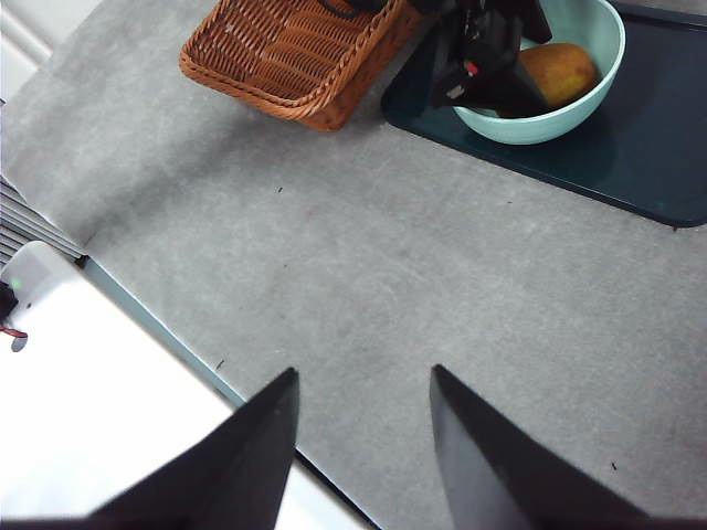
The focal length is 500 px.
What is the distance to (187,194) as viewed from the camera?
1.582ft

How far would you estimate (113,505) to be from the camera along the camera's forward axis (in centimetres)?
6.9

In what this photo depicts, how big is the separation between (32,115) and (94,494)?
0.51m

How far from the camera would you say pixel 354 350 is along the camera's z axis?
35.4 cm

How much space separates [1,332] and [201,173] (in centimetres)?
24.8

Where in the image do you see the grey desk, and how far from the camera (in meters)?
[442,287], 0.351 meters

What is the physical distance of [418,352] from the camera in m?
0.34

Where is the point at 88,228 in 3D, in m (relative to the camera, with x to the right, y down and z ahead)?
(-0.279, -0.036, 0.511)

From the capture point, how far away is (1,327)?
475mm

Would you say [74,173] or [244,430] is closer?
[244,430]

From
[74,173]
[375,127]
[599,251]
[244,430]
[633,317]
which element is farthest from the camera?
[74,173]

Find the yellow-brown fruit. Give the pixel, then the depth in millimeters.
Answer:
(558,69), 334 millimeters

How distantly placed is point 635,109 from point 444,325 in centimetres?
20.4

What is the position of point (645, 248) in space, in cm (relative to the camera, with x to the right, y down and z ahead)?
(17.8, -0.9, 31.5)

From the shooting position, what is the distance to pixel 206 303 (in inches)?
16.47

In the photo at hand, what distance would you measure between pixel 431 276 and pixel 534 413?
0.11 m

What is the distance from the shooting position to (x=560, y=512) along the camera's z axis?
0.217 feet

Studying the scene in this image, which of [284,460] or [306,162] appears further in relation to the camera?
[306,162]

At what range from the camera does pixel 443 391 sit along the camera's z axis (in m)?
0.10
